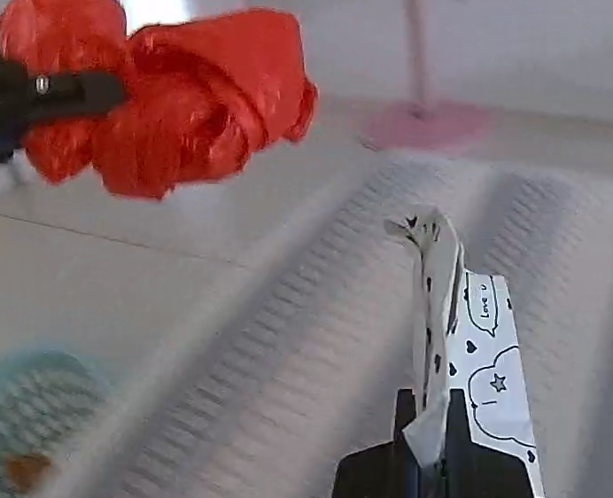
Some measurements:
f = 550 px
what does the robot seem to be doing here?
it seems to be picking up crumpled bits of trash or wrappers, maybe to tidy up.
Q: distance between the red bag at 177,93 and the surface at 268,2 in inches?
71.4
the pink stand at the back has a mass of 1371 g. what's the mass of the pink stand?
1371 g
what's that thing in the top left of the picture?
it's a crumpled, shiny red plastic bag or wrapper.
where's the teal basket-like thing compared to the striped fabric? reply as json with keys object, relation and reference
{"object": "teal basket-like thing", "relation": "next to", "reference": "striped fabric"}
